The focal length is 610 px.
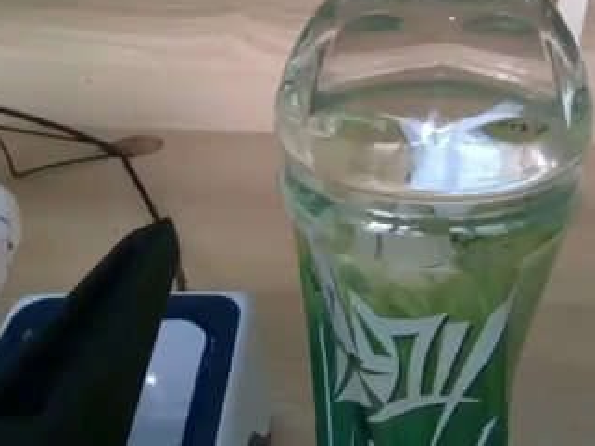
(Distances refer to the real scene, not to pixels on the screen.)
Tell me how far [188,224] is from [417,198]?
352 mm

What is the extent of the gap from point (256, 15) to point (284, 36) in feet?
0.089

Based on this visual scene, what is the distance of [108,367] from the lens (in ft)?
0.304

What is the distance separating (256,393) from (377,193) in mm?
153

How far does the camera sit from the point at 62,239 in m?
0.441

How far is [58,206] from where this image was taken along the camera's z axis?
1.589ft

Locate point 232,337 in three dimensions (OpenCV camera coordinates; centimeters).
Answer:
(-2.3, 4.2, 22.6)

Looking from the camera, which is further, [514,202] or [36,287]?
[36,287]

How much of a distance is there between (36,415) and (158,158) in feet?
1.559

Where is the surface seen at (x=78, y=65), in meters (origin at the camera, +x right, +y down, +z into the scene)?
(-0.194, -0.141, 0.587)

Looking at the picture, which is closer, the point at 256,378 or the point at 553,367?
the point at 256,378

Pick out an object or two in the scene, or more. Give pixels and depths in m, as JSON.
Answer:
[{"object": "bottle", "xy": [432, 261], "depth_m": 0.111}]

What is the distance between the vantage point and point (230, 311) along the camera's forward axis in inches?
9.36

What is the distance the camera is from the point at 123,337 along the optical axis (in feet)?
0.322

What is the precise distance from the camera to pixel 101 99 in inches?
23.63

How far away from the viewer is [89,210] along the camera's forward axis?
1.555ft

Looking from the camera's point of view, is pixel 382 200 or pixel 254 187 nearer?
pixel 382 200

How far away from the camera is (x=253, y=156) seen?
0.533 m
